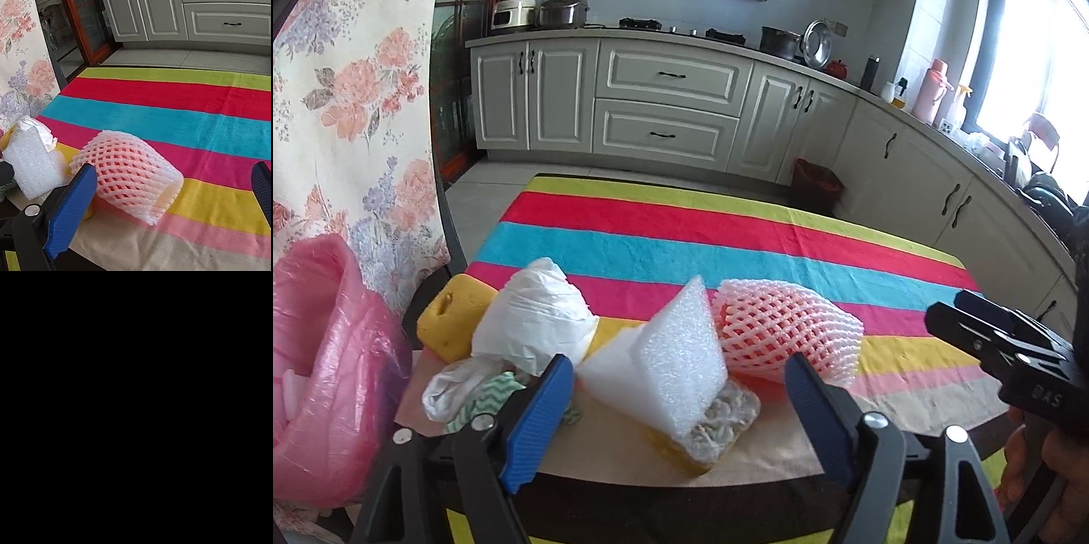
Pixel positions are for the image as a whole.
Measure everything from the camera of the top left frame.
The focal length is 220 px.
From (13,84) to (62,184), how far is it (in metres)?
0.515

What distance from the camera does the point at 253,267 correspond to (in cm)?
14.9

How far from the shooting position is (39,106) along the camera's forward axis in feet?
2.289

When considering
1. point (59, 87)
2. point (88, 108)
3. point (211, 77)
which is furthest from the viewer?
point (59, 87)

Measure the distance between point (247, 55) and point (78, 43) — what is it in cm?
149.9

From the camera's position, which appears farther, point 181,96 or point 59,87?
point 59,87

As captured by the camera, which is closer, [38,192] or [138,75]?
[38,192]

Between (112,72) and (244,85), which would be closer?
(244,85)

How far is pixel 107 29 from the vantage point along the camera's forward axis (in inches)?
81.82

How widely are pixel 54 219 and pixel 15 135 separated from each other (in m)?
0.272

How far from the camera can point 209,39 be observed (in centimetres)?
148.7

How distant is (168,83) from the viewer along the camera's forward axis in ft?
1.228

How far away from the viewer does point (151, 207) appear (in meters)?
0.188

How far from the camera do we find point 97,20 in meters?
1.952

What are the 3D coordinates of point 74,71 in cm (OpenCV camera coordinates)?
(-61.9, -60.7, 203.3)

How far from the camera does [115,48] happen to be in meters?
2.121

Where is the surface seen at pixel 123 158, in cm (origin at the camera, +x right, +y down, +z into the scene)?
(-1.2, 2.2, 21.1)

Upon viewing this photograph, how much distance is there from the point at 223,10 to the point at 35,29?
1264mm

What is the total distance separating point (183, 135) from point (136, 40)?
5.929 feet

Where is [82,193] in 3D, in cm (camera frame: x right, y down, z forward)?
(-2.7, 2.9, 10.5)

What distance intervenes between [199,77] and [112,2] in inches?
67.34

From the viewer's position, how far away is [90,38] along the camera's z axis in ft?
6.470

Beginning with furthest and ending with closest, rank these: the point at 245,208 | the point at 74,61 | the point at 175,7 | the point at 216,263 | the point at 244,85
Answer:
the point at 74,61 → the point at 175,7 → the point at 244,85 → the point at 245,208 → the point at 216,263
